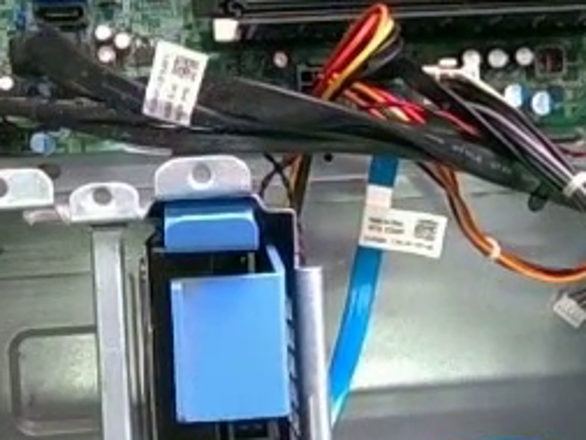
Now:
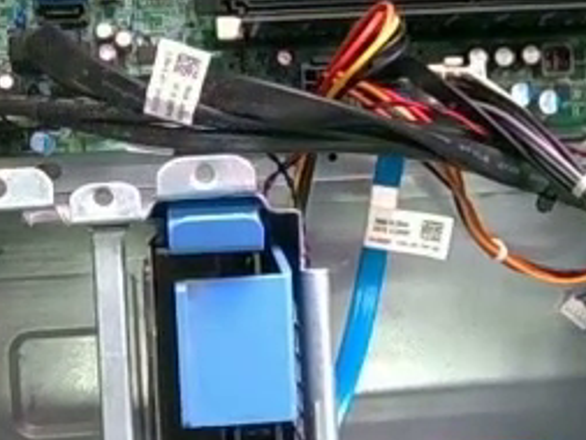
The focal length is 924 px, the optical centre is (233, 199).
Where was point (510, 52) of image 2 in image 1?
[504, 53]
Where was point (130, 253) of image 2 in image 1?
[128, 252]
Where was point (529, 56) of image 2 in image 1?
[522, 58]
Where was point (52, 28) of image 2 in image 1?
[51, 31]
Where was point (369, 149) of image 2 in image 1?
[363, 149]
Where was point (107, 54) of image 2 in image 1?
[106, 56]
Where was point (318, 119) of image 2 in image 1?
[313, 120]
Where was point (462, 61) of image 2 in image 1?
[456, 62]
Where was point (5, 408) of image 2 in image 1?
[5, 405]
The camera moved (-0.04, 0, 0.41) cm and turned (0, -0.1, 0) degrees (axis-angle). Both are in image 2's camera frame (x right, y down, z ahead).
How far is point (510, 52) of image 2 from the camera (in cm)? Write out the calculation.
Same point in image 1: (504, 53)
Lens distortion: small
With the camera's turn undone = (504, 53) rotated by (0, 0.1, 0) degrees = (506, 53)
Disparity in x = 506 - 510 = -4 px, too small to triangulate
Depth ≈ 29.8 cm
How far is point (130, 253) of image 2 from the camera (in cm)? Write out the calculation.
Same point in image 1: (128, 252)
Lens distortion: small
With the camera's turn undone = (128, 252) rotated by (0, 0.1, 0) degrees = (130, 252)
Disparity in y = 252 - 253 = -1 px, too small to triangulate
Depth ≈ 16.5 cm
